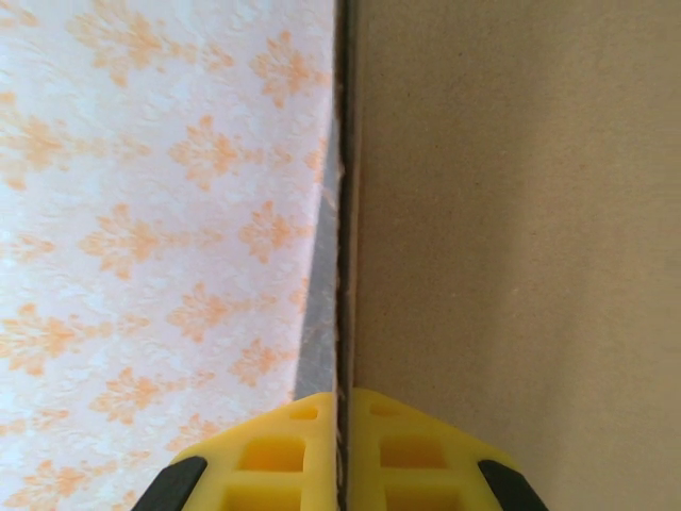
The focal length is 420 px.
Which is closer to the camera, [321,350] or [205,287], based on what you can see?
[205,287]

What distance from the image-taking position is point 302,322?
43.1 cm

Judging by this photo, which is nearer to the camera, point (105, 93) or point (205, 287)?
point (105, 93)

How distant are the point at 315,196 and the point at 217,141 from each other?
10.6cm

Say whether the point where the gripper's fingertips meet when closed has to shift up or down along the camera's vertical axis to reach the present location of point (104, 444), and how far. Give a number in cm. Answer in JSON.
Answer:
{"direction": "down", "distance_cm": 13.2}

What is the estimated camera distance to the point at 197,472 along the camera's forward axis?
0.06 metres

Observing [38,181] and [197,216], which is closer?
[38,181]

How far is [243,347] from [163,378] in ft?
0.26

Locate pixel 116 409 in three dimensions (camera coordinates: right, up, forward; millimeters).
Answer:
(-191, -133, 363)

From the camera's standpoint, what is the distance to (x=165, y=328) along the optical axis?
365 millimetres

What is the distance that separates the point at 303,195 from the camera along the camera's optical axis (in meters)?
0.40

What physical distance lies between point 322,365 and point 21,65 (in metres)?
0.32

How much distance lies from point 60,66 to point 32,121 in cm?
3.9

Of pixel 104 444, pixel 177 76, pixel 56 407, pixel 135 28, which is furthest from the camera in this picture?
pixel 104 444

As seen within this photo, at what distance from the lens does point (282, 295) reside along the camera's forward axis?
0.43 metres

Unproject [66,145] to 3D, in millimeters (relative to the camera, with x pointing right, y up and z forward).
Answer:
(-179, 74, 276)

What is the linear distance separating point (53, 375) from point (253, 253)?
0.18 meters

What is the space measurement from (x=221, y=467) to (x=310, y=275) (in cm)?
34.6

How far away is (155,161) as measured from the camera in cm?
31.3

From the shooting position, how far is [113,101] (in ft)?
0.93

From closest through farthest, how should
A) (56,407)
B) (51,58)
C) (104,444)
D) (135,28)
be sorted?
1. (51,58)
2. (135,28)
3. (56,407)
4. (104,444)

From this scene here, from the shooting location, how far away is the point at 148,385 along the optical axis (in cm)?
37.3

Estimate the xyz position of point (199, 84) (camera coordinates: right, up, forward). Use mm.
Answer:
(-102, 129, 312)

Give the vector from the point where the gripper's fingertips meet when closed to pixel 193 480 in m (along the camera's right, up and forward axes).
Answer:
(-0.021, 0.003, -0.035)

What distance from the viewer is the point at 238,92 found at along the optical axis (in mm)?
332

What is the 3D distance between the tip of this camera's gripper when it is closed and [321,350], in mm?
314

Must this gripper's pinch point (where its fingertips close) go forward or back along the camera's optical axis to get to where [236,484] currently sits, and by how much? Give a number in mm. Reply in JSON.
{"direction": "back", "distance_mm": 35}
